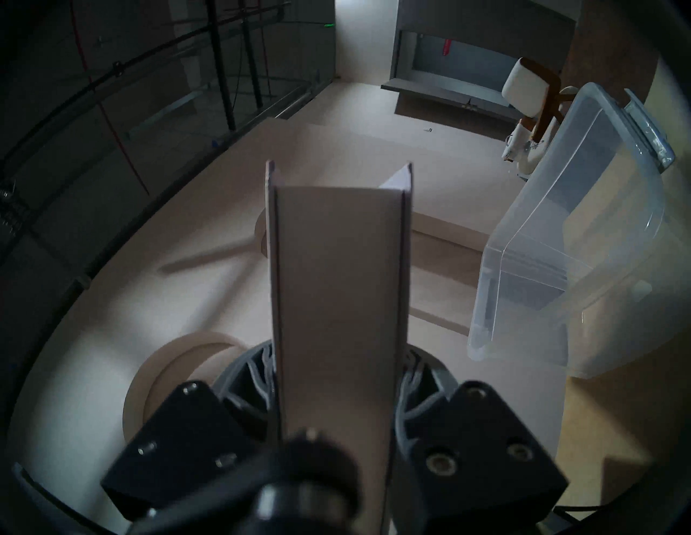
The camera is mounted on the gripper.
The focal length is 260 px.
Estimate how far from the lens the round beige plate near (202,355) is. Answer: 57.6 inches
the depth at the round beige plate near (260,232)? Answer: 74.2 inches
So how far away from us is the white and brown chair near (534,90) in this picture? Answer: 69.6 inches
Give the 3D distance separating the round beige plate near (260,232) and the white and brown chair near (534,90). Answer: 96.9 inches
